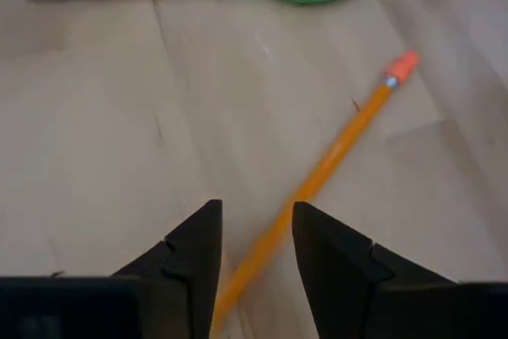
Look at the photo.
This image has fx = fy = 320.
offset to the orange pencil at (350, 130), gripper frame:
1.9 inches right / 0.6 inches up / 2.3 inches forward.
